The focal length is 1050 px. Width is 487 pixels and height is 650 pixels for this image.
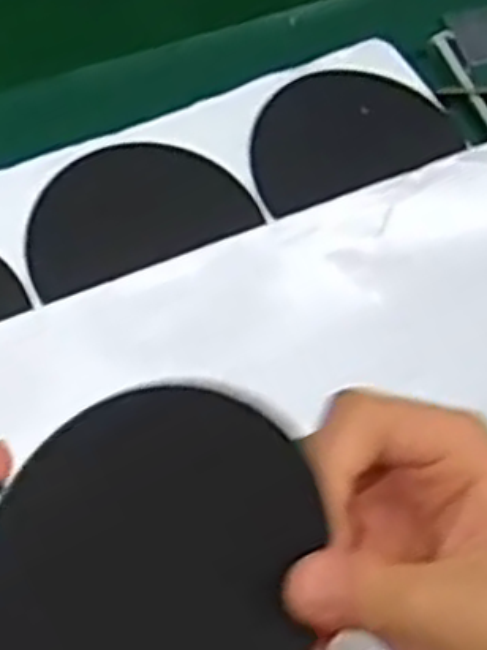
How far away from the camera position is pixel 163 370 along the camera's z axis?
38.9 centimetres

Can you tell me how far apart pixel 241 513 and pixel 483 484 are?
76 millimetres

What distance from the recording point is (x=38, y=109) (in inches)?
22.18

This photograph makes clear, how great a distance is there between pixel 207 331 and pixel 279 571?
0.156m

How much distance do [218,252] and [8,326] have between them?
8.6cm

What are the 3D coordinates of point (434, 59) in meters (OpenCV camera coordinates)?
(0.097, -0.136, 0.541)

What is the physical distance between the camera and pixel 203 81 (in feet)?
1.852

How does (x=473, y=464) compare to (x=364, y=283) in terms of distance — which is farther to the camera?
(x=364, y=283)

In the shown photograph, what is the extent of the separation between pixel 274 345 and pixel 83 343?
0.074 m

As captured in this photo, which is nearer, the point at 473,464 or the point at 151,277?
the point at 473,464

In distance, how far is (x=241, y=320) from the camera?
0.405 metres

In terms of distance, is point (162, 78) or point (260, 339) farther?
point (162, 78)

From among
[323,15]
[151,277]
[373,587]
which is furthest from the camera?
[323,15]

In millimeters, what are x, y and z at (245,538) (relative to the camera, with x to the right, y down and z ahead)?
(0, 51, 253)

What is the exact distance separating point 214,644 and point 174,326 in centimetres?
16.4

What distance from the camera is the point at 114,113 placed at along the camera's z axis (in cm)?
56.6

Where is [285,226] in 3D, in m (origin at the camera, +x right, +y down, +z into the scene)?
(0.016, -0.039, 0.416)

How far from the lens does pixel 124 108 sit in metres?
0.566

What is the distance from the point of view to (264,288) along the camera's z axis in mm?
410

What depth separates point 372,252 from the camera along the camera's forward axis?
0.425m

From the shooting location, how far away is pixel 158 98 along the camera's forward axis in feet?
1.860

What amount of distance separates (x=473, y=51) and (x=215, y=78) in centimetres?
13.5

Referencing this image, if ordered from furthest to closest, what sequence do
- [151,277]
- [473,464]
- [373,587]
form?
[151,277] > [473,464] > [373,587]
